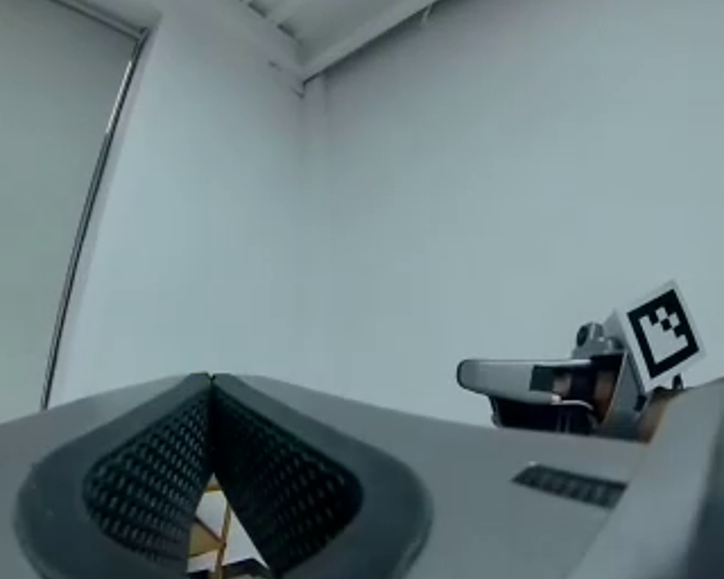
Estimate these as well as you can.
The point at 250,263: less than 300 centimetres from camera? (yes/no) Yes
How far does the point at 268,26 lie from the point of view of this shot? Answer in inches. Approximately 60.2 inches
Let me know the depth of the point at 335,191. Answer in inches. Approximately 67.4 inches
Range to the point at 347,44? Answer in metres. Approximately 1.607 metres
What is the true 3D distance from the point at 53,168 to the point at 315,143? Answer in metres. Approximately 1.345 metres
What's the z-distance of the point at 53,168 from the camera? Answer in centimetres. Approximately 82.9 centimetres
